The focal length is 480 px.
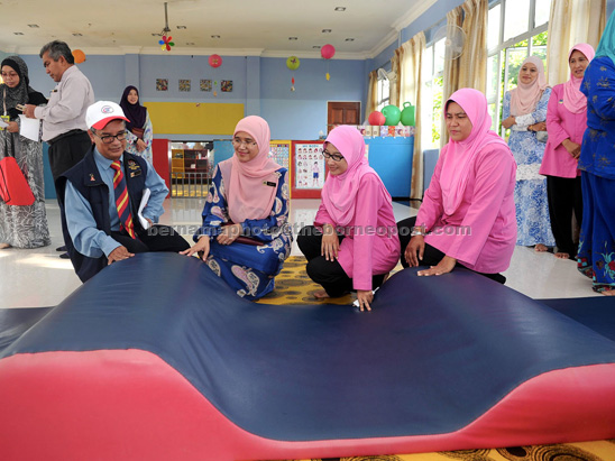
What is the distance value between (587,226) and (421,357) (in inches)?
68.0

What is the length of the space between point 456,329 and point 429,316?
5.9 inches

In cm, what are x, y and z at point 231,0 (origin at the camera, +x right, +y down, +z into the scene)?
(-122, -371, 774)

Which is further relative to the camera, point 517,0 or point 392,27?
point 392,27

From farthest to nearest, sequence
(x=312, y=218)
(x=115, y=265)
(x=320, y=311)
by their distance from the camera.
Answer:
(x=312, y=218), (x=320, y=311), (x=115, y=265)

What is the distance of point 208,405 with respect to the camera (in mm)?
1058

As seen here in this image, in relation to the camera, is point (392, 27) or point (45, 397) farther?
point (392, 27)

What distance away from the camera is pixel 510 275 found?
2879mm

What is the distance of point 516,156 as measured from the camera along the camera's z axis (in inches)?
154

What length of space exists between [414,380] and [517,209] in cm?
303

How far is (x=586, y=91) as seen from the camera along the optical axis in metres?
2.47

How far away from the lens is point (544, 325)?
50.1 inches

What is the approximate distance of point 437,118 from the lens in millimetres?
7924

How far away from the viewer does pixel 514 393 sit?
1.09 m

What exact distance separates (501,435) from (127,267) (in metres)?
1.19

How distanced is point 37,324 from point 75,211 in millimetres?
748

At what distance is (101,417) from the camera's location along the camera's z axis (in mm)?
1030

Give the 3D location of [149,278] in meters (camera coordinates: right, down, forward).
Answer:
(-0.48, 0.15, 1.47)

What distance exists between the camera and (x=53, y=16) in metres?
8.65

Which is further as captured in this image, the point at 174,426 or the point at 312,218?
the point at 312,218

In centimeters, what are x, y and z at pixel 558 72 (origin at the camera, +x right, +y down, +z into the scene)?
(224, -141, 426)

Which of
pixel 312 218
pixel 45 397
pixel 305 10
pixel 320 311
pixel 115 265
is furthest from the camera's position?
pixel 305 10

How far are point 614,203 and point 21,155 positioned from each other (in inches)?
150
